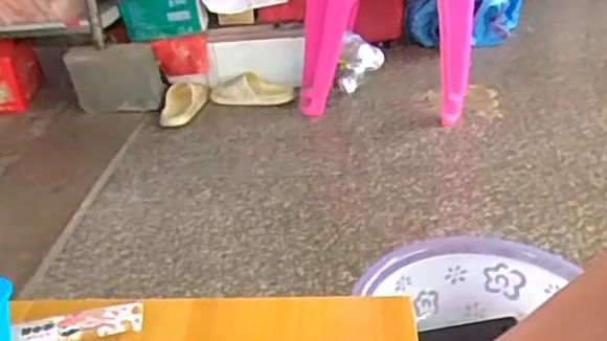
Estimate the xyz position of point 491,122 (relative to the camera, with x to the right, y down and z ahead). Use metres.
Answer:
(0.507, -0.128, 1.725)

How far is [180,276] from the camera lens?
130.0 centimetres

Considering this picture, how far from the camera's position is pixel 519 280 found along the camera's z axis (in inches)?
32.05

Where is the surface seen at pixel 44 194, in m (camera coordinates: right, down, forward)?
(-0.638, 0.058, 1.574)

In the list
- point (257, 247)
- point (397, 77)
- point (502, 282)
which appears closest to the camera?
point (502, 282)

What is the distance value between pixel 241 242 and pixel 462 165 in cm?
57.9

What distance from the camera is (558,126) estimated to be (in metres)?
1.690

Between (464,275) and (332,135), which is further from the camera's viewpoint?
(332,135)

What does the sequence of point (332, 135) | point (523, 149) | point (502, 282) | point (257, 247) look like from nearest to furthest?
point (502, 282), point (257, 247), point (523, 149), point (332, 135)

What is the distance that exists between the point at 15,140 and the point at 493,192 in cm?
143.3

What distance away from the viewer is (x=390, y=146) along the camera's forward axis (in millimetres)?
1661

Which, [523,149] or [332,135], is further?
[332,135]

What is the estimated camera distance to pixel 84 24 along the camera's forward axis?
185.4cm

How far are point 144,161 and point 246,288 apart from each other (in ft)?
2.051

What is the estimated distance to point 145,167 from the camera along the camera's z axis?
1.702 meters

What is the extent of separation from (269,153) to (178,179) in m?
0.246

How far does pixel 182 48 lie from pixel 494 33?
3.461ft

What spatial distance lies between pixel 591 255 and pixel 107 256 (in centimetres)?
99.0

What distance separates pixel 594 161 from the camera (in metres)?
1.528

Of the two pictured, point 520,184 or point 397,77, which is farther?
point 397,77

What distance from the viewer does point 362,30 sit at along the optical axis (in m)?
1.994

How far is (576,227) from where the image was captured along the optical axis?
1.332m

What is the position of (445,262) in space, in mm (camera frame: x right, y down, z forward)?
(183, 118, 826)
